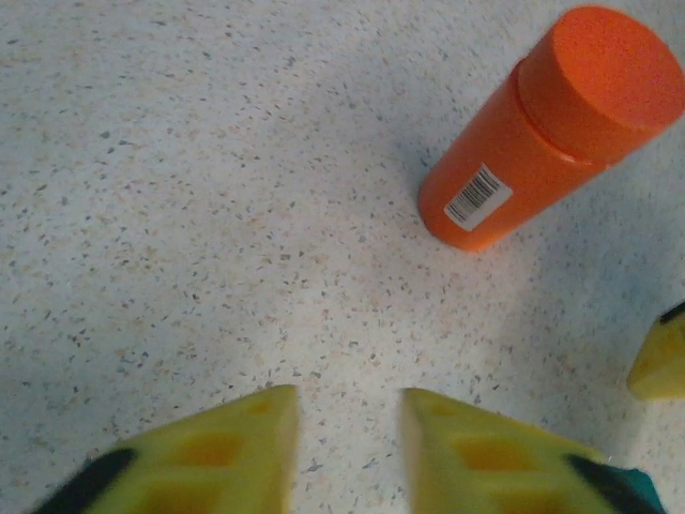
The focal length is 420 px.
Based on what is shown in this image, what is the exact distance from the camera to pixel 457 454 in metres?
0.066

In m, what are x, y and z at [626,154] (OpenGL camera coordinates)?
(0.094, 0.034, -0.137)

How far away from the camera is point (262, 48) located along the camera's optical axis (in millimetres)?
240

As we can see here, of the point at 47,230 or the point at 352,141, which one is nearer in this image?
the point at 47,230

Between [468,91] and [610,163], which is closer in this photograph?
[610,163]

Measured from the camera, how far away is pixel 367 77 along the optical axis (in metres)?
0.250

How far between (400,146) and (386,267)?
2.93 inches

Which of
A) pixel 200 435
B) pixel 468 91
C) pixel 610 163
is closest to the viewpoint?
pixel 200 435

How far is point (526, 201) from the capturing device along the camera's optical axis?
6.64 inches

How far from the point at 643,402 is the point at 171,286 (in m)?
0.244

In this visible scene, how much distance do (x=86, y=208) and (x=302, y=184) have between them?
0.101 metres

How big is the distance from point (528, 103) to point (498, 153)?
2.3 centimetres

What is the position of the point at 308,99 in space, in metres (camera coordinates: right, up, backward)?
(-0.019, 0.089, -0.235)

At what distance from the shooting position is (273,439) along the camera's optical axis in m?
0.067

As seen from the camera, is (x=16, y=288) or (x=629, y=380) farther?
(x=629, y=380)

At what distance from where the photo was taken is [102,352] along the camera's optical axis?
16.9 centimetres

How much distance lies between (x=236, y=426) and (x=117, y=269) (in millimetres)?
139

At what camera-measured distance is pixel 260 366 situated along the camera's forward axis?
181 mm

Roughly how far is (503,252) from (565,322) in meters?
0.049

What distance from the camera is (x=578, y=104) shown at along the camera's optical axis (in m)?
0.126

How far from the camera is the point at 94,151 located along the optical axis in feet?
0.647

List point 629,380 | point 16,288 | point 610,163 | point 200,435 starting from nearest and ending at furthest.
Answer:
point 200,435 < point 610,163 < point 16,288 < point 629,380

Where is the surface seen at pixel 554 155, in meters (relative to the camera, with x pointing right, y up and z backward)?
(0.073, 0.034, -0.142)
